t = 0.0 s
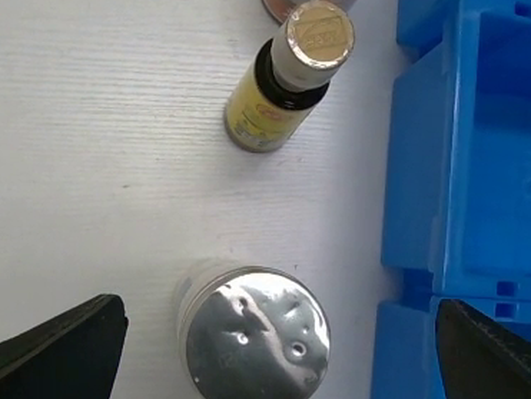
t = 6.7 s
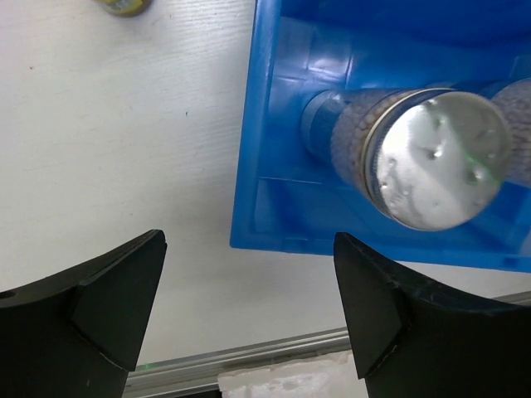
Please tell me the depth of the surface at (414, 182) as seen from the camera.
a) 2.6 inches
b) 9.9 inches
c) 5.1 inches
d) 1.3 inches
c
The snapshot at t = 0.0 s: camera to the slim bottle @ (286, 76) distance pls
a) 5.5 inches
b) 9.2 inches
b
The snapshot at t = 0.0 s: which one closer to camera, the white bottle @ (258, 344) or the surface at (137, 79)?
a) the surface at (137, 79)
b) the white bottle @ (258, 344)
b
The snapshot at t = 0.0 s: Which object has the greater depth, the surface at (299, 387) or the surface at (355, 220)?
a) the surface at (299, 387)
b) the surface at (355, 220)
b
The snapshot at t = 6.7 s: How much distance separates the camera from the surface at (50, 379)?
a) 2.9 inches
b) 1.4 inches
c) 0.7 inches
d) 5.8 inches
a
